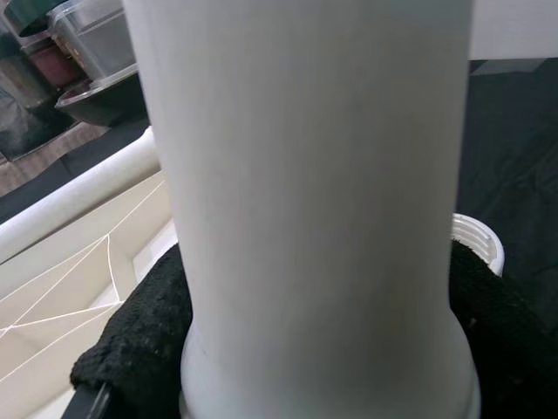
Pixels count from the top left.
Relative to the camera, is the point at <456, 290> nearer than the point at <23, 156>? Return a boolean. True
Relative to the camera, is the point at <193, 342> nearer than the point at <58, 224>? Return a boolean. True
Relative to the camera, is the point at <293, 124> nearer than the point at <540, 140>? Return a boolean. True
Say the depth of the leg seen at <305, 175>. (Unit: inches) 1.9 in.
Determine the distance from the leg seen at <305, 175> to the point at <170, 327>. (Unit: inches) 1.5 in.
Guess how far the point at <170, 327> is from the lens. (Unit: inches) 2.4 in.
Taking depth into account, what's the distance between the point at <456, 290> and the point at <23, 156> (inches)? 42.0 in.
